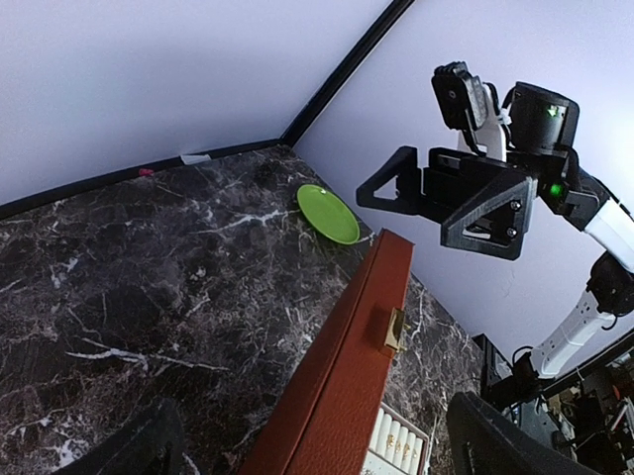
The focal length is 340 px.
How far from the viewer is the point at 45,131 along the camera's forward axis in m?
0.274

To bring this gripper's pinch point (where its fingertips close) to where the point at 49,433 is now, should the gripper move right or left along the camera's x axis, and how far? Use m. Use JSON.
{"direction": "left", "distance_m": 0.213}

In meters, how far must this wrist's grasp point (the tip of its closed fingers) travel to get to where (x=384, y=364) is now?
0.069

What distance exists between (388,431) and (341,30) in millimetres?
687

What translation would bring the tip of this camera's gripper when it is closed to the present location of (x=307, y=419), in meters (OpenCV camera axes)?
(-0.003, 0.014, 0.024)

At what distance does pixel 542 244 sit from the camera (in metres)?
0.671

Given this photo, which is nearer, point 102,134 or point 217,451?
point 217,451

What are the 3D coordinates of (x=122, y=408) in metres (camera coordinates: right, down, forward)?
(-0.165, 0.151, 0.245)

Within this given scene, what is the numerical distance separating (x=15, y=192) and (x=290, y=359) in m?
0.392

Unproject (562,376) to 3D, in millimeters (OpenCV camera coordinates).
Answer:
(722, 394, 725)

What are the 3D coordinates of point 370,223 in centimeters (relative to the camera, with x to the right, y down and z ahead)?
(15.7, -3.8, 84.9)

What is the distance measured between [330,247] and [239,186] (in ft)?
0.644

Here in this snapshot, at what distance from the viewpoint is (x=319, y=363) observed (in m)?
0.148

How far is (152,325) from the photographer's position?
318 millimetres

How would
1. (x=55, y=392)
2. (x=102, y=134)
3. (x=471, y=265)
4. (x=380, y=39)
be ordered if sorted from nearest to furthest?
(x=55, y=392), (x=102, y=134), (x=380, y=39), (x=471, y=265)

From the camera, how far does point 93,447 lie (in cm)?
20.5

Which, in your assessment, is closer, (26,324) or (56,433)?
(56,433)

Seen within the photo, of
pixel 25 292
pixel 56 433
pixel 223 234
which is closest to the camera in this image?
pixel 56 433

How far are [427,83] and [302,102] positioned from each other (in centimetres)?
29.5

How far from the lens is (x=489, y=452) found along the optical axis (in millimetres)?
65

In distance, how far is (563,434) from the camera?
707mm

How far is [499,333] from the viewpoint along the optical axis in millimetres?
781

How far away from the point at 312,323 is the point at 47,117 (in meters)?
0.419

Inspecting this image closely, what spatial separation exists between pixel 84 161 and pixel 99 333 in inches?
8.89

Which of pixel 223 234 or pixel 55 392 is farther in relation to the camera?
pixel 223 234

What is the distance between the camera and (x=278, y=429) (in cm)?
11.8

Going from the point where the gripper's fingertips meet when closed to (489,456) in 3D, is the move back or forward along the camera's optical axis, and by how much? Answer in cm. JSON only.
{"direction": "back", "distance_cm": 2.8}
